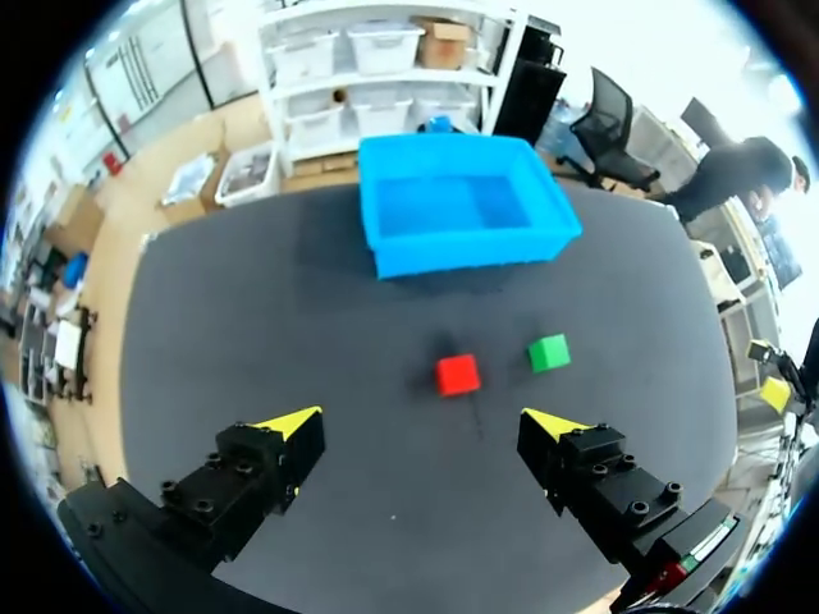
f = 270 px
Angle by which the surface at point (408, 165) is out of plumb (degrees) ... 5
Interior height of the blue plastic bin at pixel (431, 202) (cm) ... 7
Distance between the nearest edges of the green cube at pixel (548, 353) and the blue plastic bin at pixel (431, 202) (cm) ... 9
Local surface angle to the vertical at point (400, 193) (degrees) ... 87
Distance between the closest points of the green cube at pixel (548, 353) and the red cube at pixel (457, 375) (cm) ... 7
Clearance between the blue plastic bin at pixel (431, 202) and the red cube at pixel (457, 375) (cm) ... 9
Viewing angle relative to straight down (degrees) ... 22
